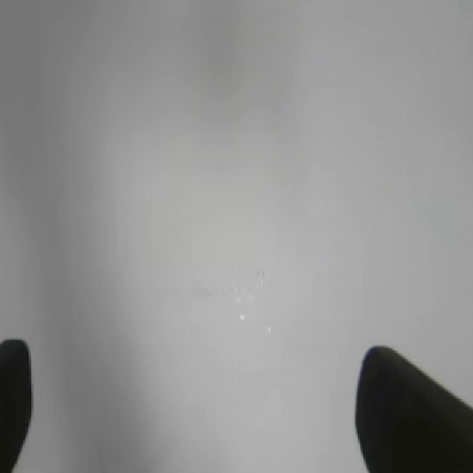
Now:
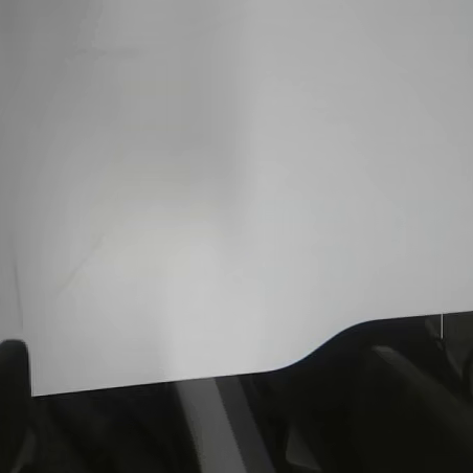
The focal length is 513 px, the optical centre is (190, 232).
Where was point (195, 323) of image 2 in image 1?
out of view
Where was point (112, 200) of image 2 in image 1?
[183, 419]
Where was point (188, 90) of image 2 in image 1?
[250, 331]
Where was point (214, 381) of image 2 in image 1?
out of view
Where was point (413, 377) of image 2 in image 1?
on the gripper
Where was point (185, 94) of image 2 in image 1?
[247, 334]
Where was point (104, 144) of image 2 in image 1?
[176, 376]
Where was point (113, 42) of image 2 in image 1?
[184, 297]
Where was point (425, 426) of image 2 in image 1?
on the gripper
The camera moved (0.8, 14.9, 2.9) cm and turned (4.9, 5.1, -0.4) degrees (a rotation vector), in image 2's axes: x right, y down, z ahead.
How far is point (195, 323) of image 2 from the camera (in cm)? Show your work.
In image 1: out of view, so can't triangulate
Depth by eye ≈ 27.3 cm
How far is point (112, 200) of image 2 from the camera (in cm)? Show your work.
In image 1: (183, 419)
Lens distortion: small
Corrected for the turn = (183, 419) rotated by (-4.9, -5.1, 0.4) degrees = (135, 471)
Shift in y = 471 - 200 = 271 px
Pixels from centre = 471 - 232 = 239 px
Depth = (focal length · move down - pixels from centre · move ahead) / shift = (513 · 14.9 - 239 · 2.9) / 271 = (7643.7 - 693.1) / 271 = 6950.6 / 271 = 25.6 cm
